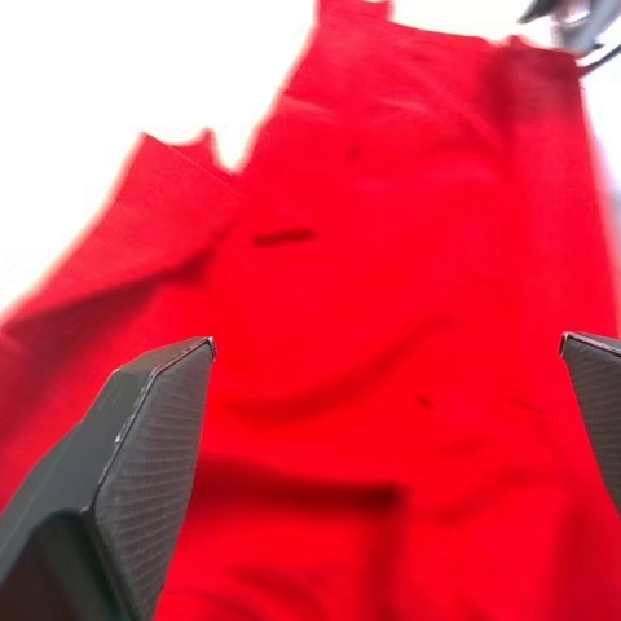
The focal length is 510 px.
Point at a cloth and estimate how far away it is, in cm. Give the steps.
Pixel: (388, 274)
Opposite edges: (13, 310), (615, 310)
Apparent size = 615 - 13 = 602 px
Actual size ≈ 29.5 cm
Distance from the camera = focal length * actual size / apparent size = 510 * 29.5 / 602 = 25.0 cm
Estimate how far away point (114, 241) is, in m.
0.225
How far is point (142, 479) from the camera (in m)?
0.067
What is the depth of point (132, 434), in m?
0.066
